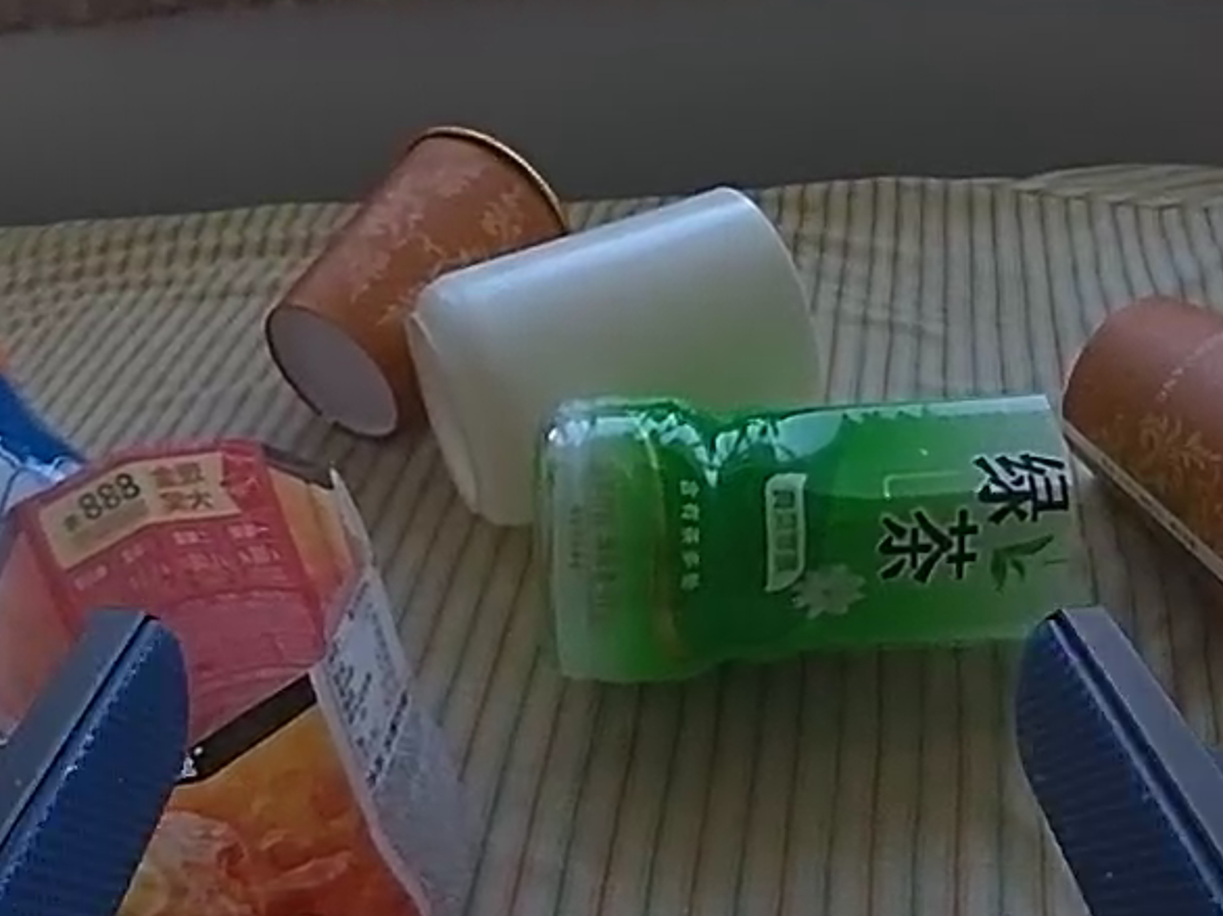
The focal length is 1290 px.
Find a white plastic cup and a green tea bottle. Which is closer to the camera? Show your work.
White plastic cup: at (681, 299), depth ≈ 32.9 cm
Green tea bottle: at (704, 535), depth ≈ 26.3 cm
Comparison: 26.3 < 32.9
Closer to the camera: green tea bottle
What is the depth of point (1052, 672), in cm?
10.5
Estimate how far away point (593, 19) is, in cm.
58.6
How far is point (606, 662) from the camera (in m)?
0.269
